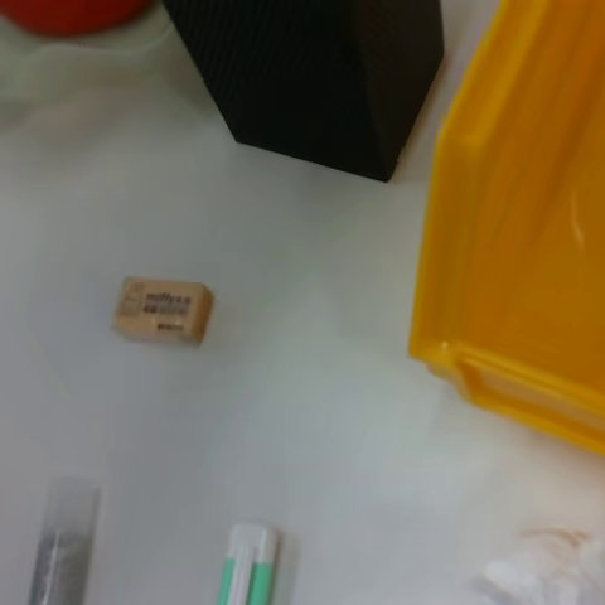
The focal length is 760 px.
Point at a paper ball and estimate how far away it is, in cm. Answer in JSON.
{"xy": [567, 581], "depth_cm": 23.9}
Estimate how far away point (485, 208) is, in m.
0.19
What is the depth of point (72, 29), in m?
0.34
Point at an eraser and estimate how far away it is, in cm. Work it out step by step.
Position in the image: (161, 309)
Edges: (117, 305), (208, 315)
Apparent span = √((208 − 117)² + (315 − 305)²) = 92 px
Real span ≈ 3.3 cm
Depth = focal length × real span / apparent span = 760 × 3.3 / 92 = 27.3 cm
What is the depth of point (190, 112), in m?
0.33
